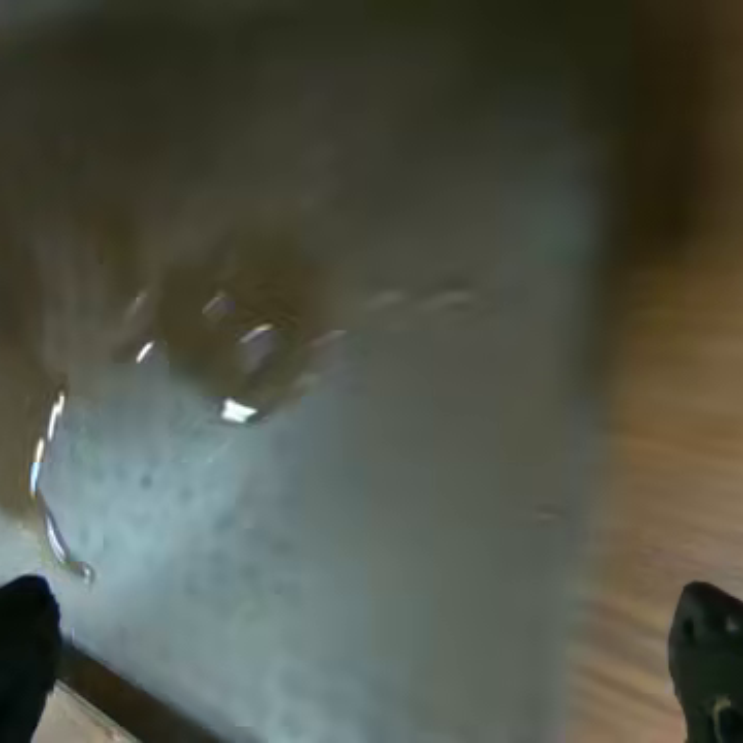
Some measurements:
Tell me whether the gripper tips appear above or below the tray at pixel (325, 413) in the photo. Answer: In the photo, the gripper tips are below the tray at pixel (325, 413).
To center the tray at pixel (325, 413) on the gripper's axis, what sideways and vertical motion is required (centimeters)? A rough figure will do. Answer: The sideways and vertical offset from the gripper's axis to the tray at pixel (325, 413) is 1 centimeter to the left and 3 centimeters down.
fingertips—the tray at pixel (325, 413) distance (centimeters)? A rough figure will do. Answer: Right now, the tray at pixel (325, 413) is 11 centimeters from the gripper tips.
